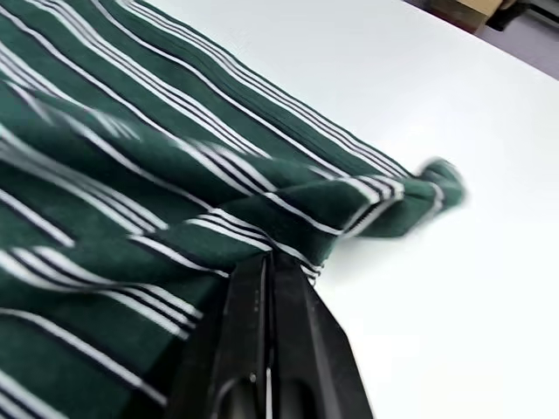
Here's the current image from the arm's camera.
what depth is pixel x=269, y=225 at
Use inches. 3.7
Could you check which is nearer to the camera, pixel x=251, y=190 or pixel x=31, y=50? pixel x=251, y=190
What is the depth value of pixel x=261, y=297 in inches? 2.7
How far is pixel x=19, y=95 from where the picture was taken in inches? 4.8
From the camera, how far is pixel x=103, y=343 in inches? 3.6
